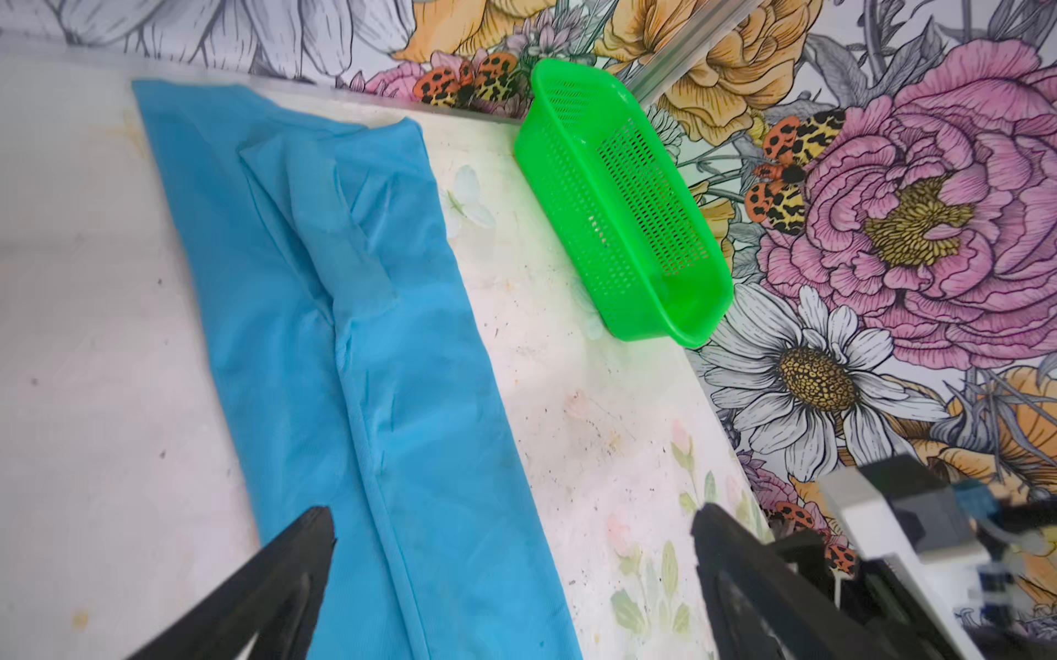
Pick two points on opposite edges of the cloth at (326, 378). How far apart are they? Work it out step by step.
Physical size ≈ 19.8 cm
Opposite edges: (224, 410), (476, 332)
Size in the image = √((476 - 224)² + (410 - 332)²) = 264 px
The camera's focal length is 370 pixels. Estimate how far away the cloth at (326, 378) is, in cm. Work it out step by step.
Distance from the camera = focal length × physical size / size in the image = 370 × 19.8 / 264 = 27.8 cm
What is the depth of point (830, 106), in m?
0.490
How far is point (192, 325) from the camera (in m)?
0.237
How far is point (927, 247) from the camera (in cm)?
45.8
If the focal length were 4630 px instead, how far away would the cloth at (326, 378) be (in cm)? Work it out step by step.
Distance from the camera = focal length × physical size / size in the image = 4630 × 19.8 / 264 = 347.2 cm
